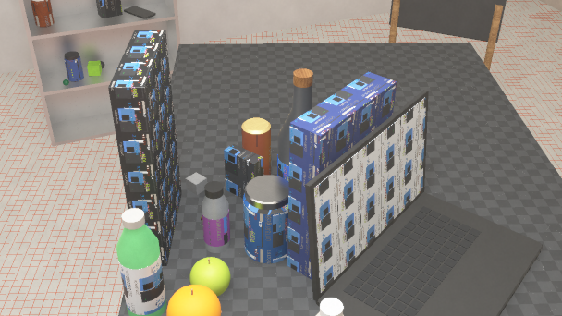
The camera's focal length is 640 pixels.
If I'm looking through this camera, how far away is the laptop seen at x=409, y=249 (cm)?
106.5 cm
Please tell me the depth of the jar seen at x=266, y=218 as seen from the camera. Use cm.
99.0 cm
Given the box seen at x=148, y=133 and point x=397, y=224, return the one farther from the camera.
Point x=397, y=224
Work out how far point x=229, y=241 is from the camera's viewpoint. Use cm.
108.0 cm
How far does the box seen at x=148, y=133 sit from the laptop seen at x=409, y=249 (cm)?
47.4 cm
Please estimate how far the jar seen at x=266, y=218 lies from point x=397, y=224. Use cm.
26.0 cm
